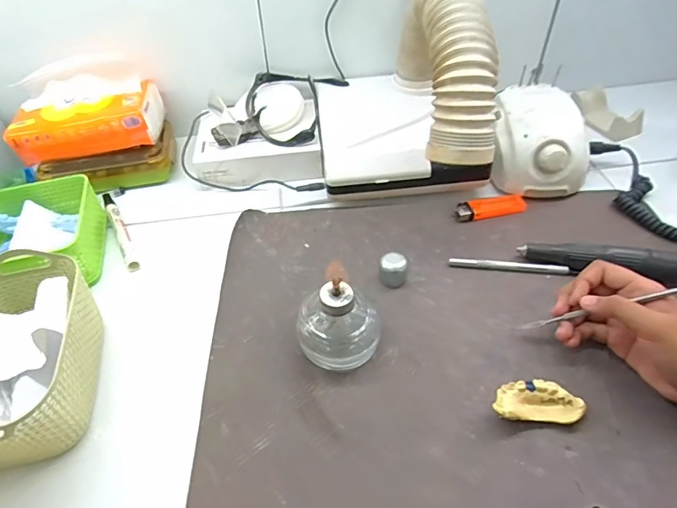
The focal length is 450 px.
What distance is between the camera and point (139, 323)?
1.477ft

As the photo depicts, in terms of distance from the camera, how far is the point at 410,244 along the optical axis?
1.675 ft

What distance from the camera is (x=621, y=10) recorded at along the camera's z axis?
697mm

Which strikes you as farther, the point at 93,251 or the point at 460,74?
the point at 93,251

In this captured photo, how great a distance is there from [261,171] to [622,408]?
0.448 m

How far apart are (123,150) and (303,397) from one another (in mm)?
387

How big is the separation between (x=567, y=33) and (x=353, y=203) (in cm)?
55.8

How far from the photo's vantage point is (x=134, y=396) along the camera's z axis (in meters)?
0.398

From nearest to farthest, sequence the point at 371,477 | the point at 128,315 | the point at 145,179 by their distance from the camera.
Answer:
1. the point at 371,477
2. the point at 128,315
3. the point at 145,179

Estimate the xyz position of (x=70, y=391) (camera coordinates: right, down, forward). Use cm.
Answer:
(-20.8, 10.7, 34.1)

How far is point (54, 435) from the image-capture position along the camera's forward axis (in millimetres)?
333

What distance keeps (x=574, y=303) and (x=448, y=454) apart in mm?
166

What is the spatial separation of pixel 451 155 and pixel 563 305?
163 mm

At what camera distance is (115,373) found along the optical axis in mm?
413

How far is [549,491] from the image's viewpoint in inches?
13.44

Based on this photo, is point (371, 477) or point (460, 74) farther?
point (460, 74)

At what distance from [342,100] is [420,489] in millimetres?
466

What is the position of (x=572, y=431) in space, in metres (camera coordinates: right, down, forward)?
(0.181, 0.137, 0.367)

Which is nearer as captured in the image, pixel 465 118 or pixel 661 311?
pixel 661 311

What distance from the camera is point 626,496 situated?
0.336m

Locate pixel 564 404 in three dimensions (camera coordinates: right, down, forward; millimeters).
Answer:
(176, 118, 371)

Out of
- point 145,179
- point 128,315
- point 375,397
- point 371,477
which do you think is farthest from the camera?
point 145,179

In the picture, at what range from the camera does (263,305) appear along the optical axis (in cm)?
46.2
